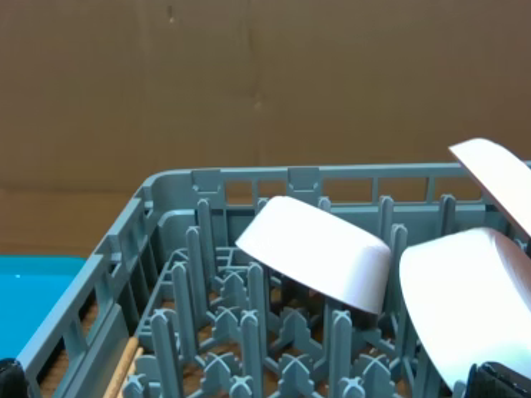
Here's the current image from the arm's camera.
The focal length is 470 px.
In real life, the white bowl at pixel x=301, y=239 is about 10.1 centimeters long.
